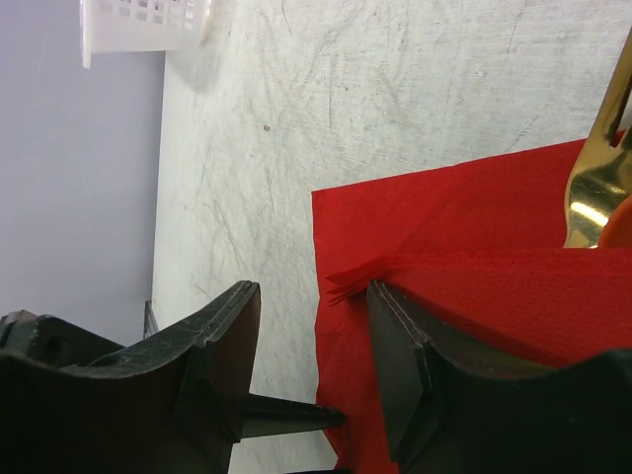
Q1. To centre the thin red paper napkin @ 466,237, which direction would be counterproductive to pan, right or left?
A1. left

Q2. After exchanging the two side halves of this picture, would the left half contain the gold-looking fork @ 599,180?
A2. yes

